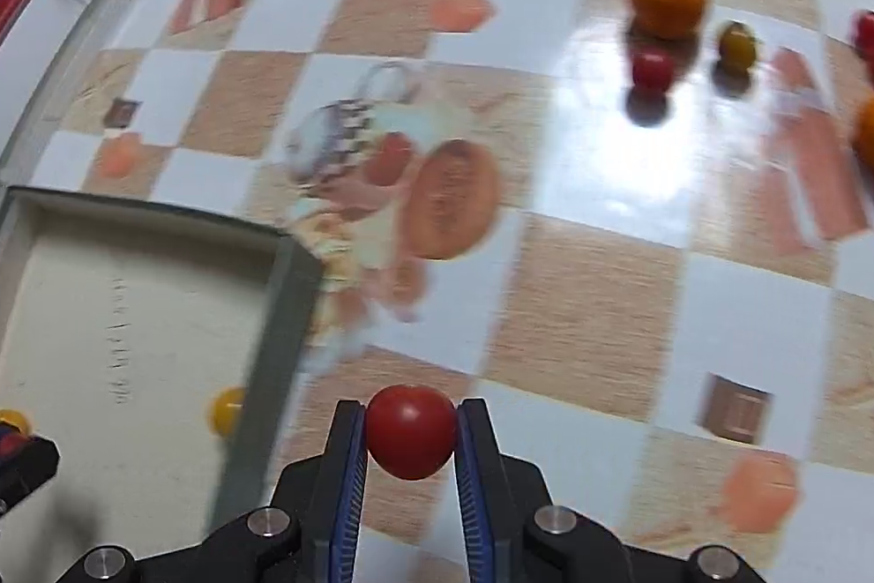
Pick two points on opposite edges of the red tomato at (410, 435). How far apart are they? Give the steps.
Real size: about 2.1 cm
Opposite edges: (410, 385), (410, 480)
Size in pixels = 480 - 385 = 95 px
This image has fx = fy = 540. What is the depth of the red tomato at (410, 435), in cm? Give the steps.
Depth = focal length * real size / size in pixels = 540 * 2.1 / 95 = 11.9 cm
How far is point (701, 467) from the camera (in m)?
0.159
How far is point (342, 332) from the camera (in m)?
0.211
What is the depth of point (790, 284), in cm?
16.6
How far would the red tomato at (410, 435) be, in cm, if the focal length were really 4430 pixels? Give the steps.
Depth = focal length * real size / size in pixels = 4430 * 2.1 / 95 = 97.9 cm
